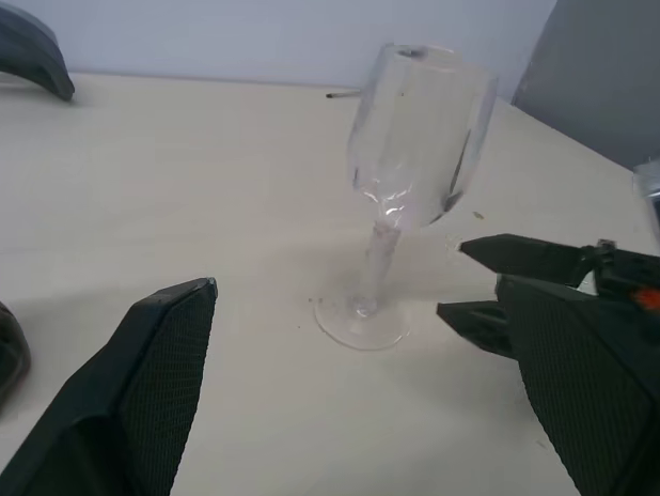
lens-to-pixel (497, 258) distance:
10.6 inches.
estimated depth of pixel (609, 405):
2.6 inches.
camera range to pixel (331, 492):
7.9 inches.
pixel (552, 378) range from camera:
3.2 inches.
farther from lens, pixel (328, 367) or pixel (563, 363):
Pixel (328, 367).
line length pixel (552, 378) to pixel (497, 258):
7.8 inches.
